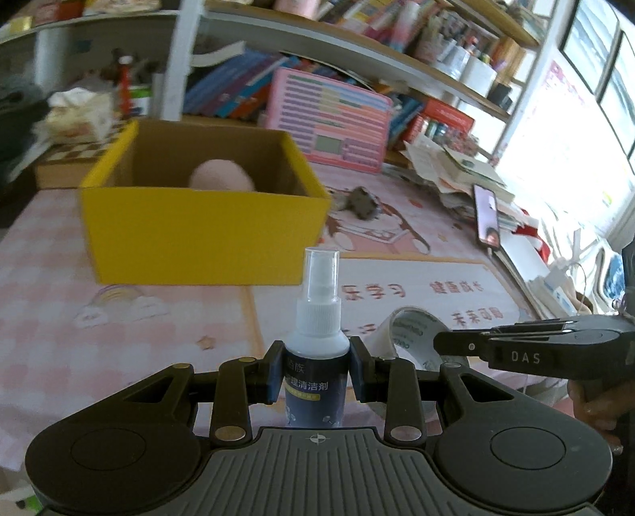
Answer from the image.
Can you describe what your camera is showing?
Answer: I see a cluttered desk with a pink checked mat, a yellow box, a spray bottle between my gripper fingers, a roll of tape and shelves of books behind, with another gripper at the right.
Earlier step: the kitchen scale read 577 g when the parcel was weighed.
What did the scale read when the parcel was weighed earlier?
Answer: 577 g
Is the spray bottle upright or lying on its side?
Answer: The spray bottle is upright.
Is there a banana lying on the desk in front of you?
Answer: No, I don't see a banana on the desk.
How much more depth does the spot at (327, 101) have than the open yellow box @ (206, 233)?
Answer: 383 millimeters farther.
